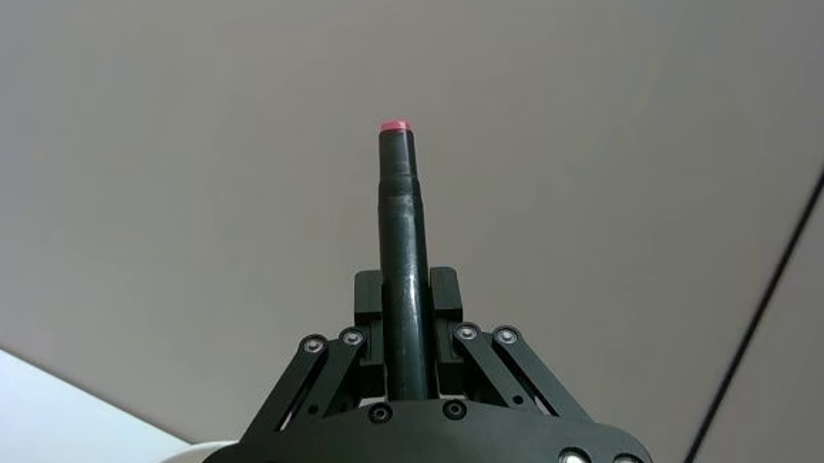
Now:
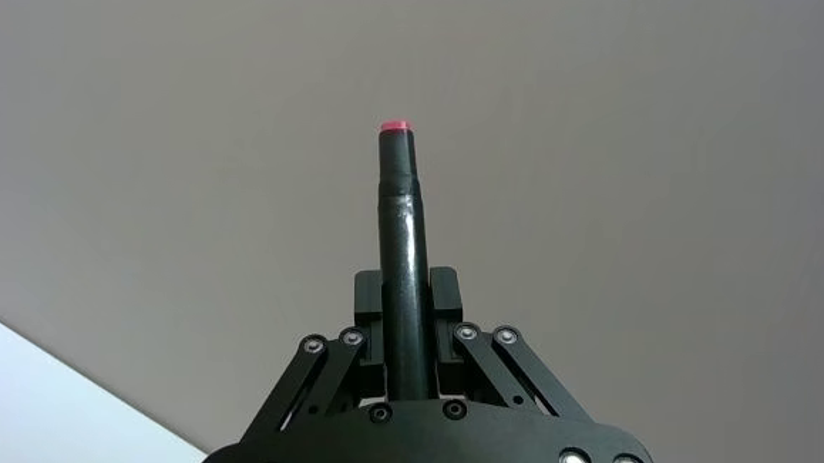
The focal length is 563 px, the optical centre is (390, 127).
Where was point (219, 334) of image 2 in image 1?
[117, 297]
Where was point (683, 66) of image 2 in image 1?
[508, 67]
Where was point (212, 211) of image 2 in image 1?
[104, 188]
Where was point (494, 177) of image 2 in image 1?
[354, 159]
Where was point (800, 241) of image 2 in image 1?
[590, 213]
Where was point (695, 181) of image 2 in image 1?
[514, 164]
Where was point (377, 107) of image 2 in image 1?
[252, 95]
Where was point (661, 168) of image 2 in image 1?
[488, 154]
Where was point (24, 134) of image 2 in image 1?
out of view
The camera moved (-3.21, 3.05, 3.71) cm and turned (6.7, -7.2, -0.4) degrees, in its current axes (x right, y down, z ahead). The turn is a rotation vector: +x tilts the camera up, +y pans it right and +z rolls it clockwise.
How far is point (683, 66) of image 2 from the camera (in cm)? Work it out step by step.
Same point in image 1: (508, 67)
Lens distortion: small
Without the rotation = (508, 67) rotated by (-6.7, 7.2, 0.4) degrees = (584, 133)
Disparity in x = 584 - 683 = -99 px
Pixels from centre = 584 - 390 = 194 px
Depth = (focal length * move right - pixels from centre * move ahead) / disparity = (563 * (-3.21) - 194 * 3.71) / (-99) = (-1807.23 - 719.74) / (-99) = -2526.97 / (-99) = 25.5 cm
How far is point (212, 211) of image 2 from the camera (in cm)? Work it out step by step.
Same point in image 1: (104, 188)
Lens distortion: small
Without the rotation = (104, 188) rotated by (-6.7, 7.2, 0.4) degrees = (183, 249)
Disparity in y = 249 - 211 = 38 px
Pixels from centre = 249 - 127 = 122 px
Depth = (focal length * move down - pixels from centre * move ahead) / disparity = (563 * 3.05 - 122 * 3.71) / 38 = (1717.15 - 452.62) / 38 = 1264.53 / 38 = 33.3 cm
